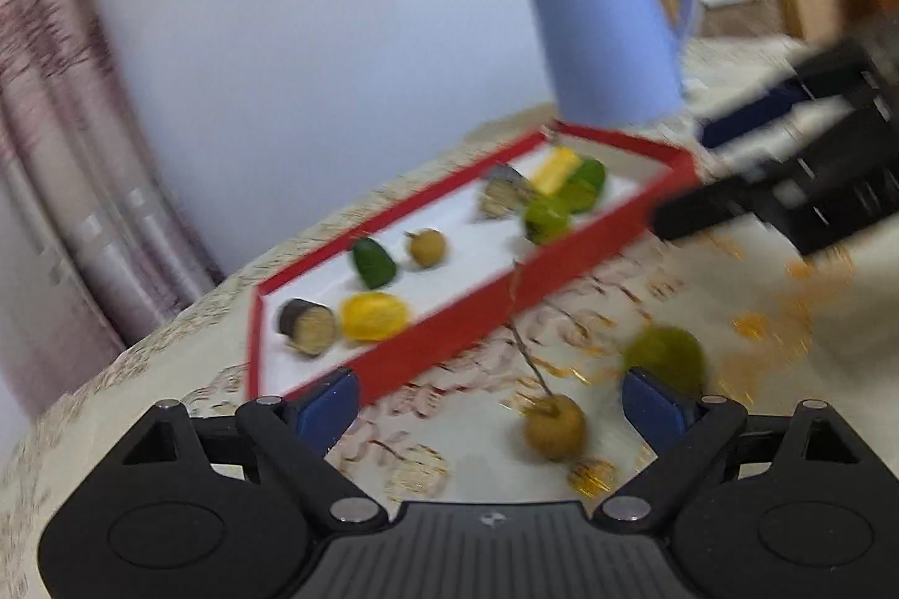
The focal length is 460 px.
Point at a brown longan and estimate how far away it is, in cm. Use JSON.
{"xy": [554, 428], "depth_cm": 17.2}
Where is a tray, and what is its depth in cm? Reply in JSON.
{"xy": [470, 312], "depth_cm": 24.3}
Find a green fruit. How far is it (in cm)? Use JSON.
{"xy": [666, 357], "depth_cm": 16.6}
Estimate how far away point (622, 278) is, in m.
0.259
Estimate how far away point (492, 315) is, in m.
0.251
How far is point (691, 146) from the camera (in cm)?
37.3
